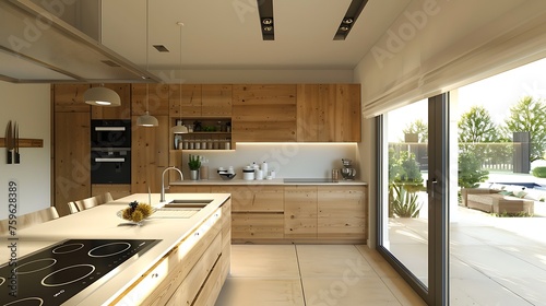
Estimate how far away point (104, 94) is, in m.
2.297
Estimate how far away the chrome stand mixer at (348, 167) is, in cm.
517.2
